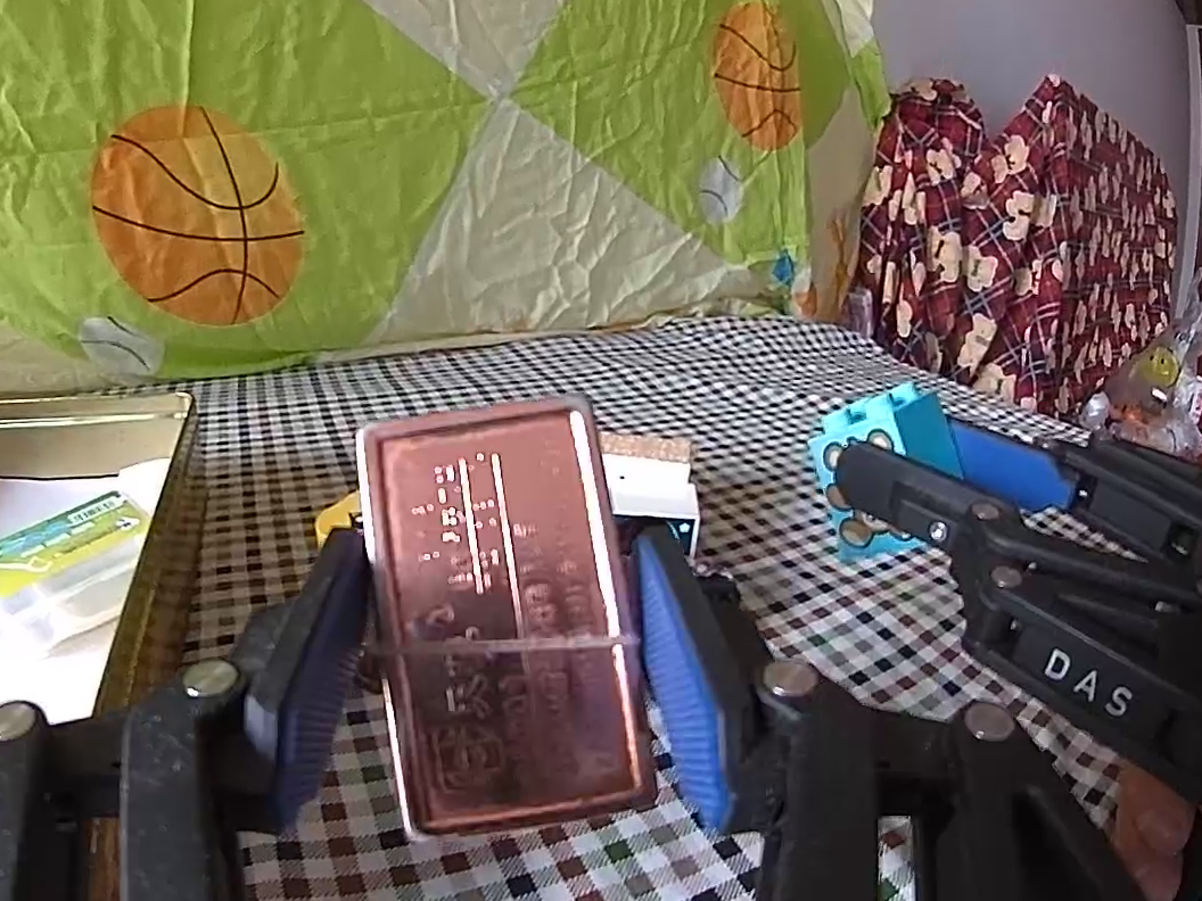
Input: Please report the distance between the lens and the copper case @ (x=504, y=605). (Unit: mm)
Output: 106
Input: The copper case @ (x=504, y=605) width, in mm?
Output: 41
